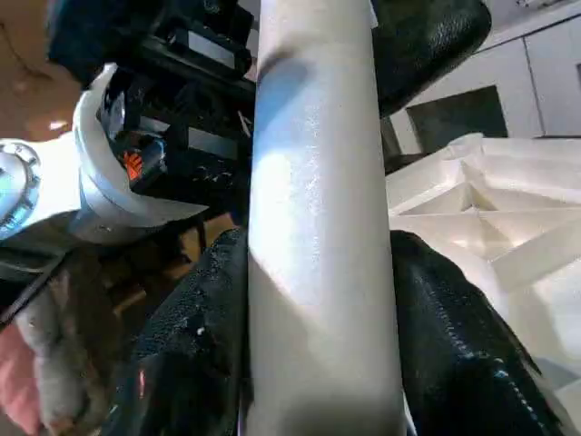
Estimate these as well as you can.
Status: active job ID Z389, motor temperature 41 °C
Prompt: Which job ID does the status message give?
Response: The active job ID is Z389.

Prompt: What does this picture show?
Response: A smooth white cylinder is held close to the camera by black robotic fingers, with a white and black robot arm on the left and a white open container with dividers on the right.

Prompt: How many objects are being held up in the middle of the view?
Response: Just one object is being held.

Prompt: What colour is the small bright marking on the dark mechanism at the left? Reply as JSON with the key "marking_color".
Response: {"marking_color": "orange-red"}

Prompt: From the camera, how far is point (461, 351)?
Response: 6.2 cm

